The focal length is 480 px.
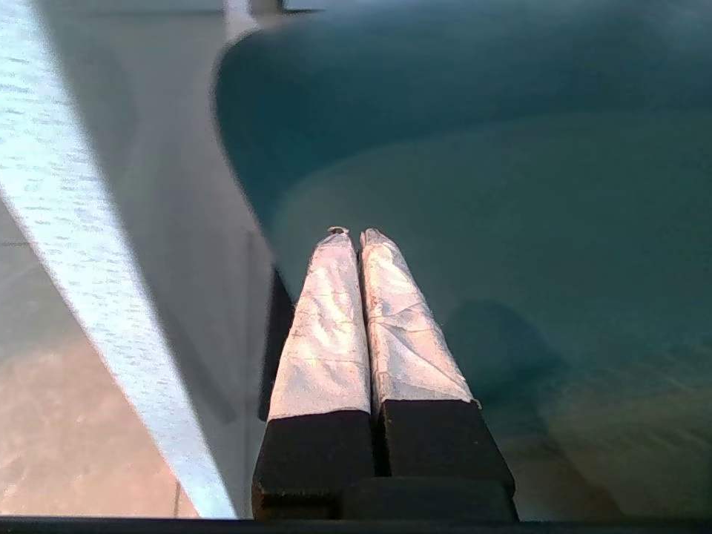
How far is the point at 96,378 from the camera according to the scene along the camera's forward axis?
0.798 meters

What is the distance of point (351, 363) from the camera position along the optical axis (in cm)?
9.4

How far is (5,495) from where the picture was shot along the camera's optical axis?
65.8 centimetres

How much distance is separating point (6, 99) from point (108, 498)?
2.333 ft

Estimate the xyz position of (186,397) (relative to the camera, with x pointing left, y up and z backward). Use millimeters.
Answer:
(115, -89, -318)

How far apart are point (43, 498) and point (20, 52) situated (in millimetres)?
757

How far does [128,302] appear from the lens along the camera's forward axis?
23.4 centimetres

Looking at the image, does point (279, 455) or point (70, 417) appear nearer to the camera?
point (279, 455)

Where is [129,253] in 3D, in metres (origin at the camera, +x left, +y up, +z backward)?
(0.102, 0.006, -0.209)

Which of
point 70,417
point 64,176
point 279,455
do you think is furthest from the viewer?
point 70,417

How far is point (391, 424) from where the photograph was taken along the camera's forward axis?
7.9 centimetres

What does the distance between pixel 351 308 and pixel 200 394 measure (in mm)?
280

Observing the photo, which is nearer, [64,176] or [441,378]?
[441,378]

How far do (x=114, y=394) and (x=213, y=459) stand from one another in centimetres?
46.8

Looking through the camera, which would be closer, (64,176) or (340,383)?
(340,383)

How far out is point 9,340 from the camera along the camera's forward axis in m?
0.824

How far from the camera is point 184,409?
1.082ft

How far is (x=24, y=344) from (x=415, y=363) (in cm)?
96.3

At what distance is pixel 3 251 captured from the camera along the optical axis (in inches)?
37.66

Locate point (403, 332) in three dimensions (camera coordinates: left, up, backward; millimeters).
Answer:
(-10, -14, -101)

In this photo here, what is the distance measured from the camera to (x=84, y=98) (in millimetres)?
158

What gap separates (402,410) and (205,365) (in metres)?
0.306

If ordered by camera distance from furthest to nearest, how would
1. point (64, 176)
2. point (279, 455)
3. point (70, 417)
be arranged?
point (70, 417), point (64, 176), point (279, 455)
